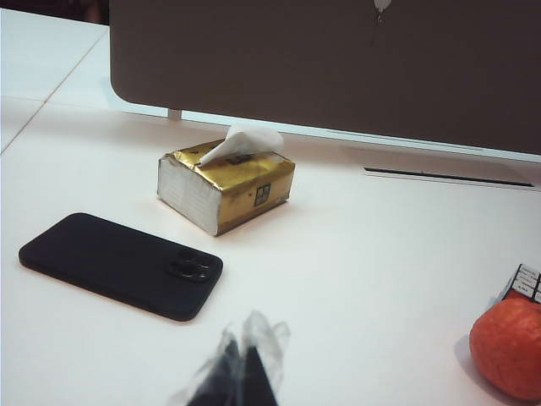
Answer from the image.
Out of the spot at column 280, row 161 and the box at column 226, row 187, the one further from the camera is the spot at column 280, row 161.
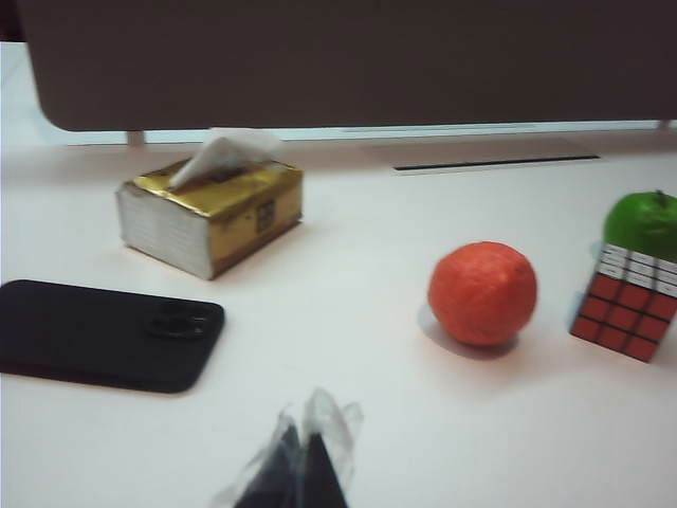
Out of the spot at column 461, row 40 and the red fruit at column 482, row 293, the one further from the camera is the spot at column 461, row 40.
